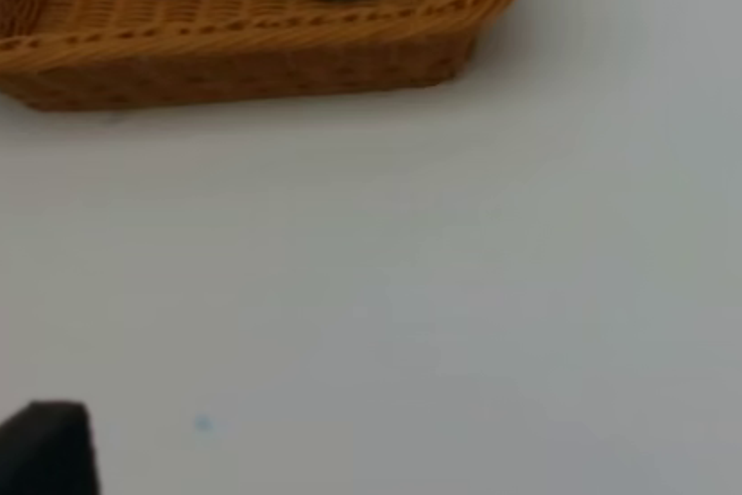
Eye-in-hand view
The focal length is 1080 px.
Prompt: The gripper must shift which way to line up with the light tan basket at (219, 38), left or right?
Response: Left, judging by the image.

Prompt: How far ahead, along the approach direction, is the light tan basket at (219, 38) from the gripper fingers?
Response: About 36.0 cm.

